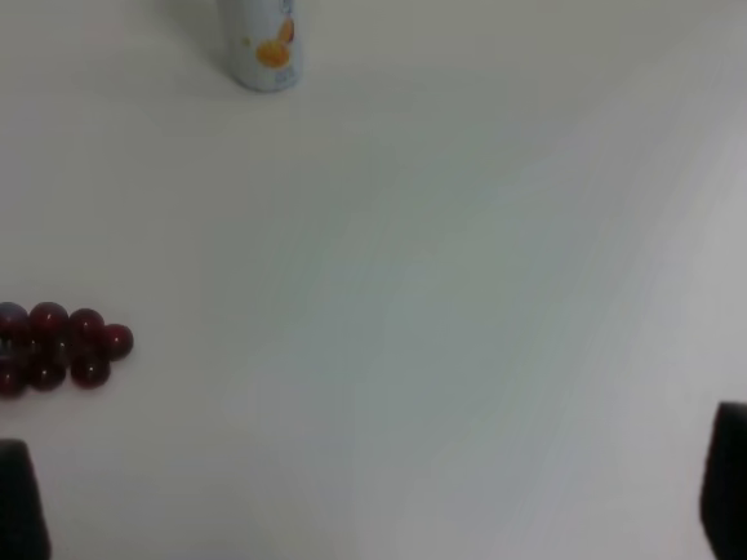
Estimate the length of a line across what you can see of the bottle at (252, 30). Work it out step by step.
Physical size ≈ 4.5 cm
Endpoints: (224, 34), (294, 25)
Size in the image = sqrt((294 - 224)^2 + (34 - 25)^2) = 71 px
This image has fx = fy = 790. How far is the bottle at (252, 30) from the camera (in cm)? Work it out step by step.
Distance from the camera = focal length * physical size / size in the image = 790 * 4.5 / 71 = 50.1 cm
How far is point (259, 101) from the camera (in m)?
0.53
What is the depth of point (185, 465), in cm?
38.3
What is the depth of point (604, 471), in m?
0.38
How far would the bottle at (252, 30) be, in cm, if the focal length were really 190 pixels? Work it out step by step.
Distance from the camera = focal length * physical size / size in the image = 190 * 4.5 / 71 = 12.0 cm
